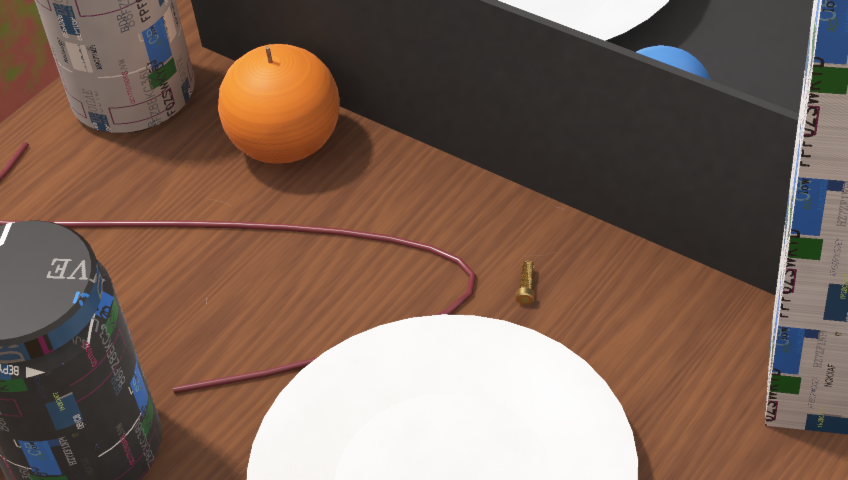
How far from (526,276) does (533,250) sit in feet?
0.08

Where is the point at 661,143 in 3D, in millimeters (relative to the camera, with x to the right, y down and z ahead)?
(115, -47, 759)

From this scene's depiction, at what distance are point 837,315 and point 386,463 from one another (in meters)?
0.21

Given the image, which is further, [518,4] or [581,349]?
[518,4]

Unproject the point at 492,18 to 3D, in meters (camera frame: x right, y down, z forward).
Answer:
(0.034, -0.109, 0.773)

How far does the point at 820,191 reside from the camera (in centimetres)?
61.3

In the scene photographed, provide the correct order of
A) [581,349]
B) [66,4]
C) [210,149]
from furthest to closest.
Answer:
[210,149], [66,4], [581,349]

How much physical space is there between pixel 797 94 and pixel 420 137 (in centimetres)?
21.1

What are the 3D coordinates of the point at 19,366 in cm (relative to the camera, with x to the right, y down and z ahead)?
(-16.7, 5.2, 64.9)

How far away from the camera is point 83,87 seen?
0.87 meters

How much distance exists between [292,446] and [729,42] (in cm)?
36.4

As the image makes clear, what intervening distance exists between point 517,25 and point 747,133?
12.5cm

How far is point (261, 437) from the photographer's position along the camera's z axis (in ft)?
2.40

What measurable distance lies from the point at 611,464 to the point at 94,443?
23.1 cm

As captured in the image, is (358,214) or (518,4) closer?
(358,214)

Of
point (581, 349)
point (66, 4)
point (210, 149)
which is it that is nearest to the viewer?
point (581, 349)

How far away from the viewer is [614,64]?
74.2 cm

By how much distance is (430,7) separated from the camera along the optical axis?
0.80 metres

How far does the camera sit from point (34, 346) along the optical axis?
25.29 inches

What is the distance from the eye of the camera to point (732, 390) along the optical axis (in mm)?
747

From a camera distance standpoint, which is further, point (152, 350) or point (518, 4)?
point (518, 4)

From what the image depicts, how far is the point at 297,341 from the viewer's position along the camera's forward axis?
789mm

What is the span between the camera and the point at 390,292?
2.644 ft
